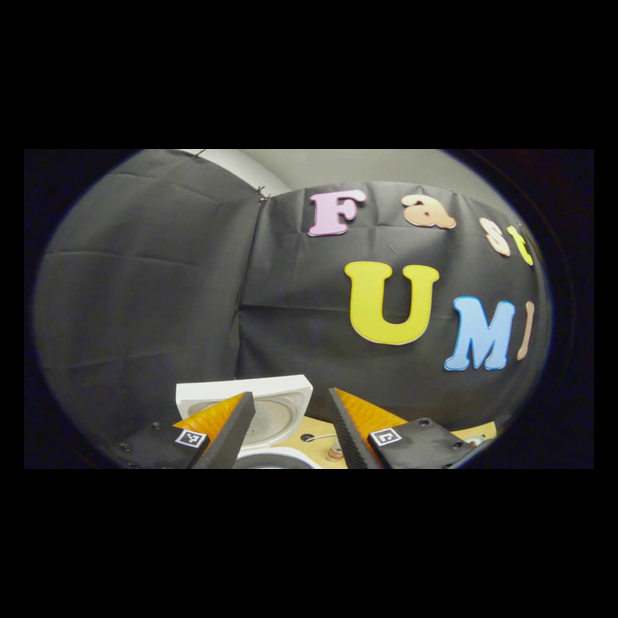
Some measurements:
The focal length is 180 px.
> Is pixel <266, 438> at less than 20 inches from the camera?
Yes
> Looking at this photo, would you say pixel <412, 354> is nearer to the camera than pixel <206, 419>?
No
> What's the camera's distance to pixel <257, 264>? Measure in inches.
32.2
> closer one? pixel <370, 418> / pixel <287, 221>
pixel <370, 418>
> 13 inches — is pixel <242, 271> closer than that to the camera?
No
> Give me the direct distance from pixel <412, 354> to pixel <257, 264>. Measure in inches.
32.8
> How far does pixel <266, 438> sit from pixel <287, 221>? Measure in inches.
40.0
